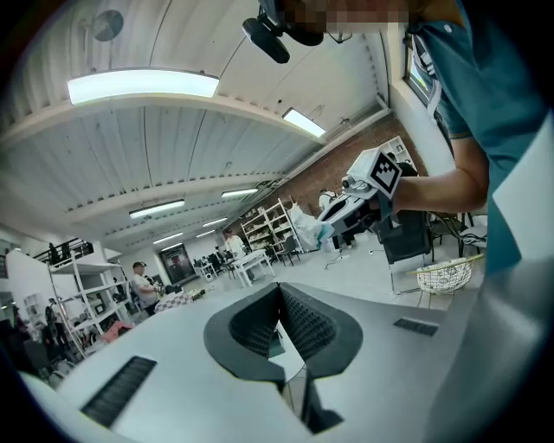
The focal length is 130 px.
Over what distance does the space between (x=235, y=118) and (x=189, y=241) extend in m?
6.24

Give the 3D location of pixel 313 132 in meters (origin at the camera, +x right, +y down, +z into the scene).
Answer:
(0.753, -1.766, 2.348)

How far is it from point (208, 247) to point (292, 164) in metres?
5.60

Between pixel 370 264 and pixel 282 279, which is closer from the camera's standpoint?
pixel 370 264

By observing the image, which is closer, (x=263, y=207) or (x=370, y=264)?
(x=370, y=264)

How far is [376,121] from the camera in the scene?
2.56 metres

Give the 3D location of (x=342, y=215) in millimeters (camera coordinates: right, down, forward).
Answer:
(103, -5, 194)

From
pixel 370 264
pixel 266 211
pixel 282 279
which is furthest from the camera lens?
pixel 266 211

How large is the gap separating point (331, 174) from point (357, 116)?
1857mm

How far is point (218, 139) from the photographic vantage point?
79.59 inches

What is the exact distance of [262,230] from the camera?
18.559 ft

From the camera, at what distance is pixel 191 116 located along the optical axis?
1.31m

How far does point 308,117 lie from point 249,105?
55.92 inches

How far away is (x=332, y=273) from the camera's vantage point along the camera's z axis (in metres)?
2.38

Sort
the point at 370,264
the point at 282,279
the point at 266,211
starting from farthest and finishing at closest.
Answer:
the point at 266,211 > the point at 282,279 > the point at 370,264

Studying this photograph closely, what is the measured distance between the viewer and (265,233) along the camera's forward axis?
18.171 ft

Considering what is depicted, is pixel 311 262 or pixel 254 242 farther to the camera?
pixel 254 242

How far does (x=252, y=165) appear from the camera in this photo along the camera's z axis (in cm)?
349.7

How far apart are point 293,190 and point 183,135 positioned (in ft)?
13.02

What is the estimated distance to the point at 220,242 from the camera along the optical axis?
653.5cm

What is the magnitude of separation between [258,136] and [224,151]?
2.503 ft

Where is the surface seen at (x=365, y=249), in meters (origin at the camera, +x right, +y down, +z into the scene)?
(2.019, 0.706, 2.606)

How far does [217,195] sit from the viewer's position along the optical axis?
14.201 ft
